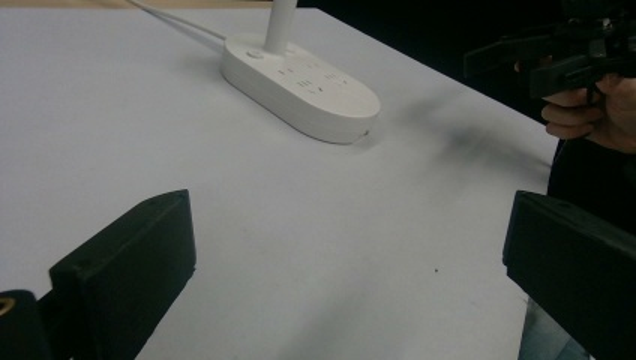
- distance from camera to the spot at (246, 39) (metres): 0.347
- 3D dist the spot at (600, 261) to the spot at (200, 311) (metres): 0.153
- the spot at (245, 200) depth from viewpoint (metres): 0.218
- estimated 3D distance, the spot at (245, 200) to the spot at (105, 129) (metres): 0.113
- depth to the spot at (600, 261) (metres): 0.065
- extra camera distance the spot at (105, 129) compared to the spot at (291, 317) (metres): 0.062
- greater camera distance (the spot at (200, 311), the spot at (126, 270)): spot at (200, 311)
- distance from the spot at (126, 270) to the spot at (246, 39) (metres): 0.332
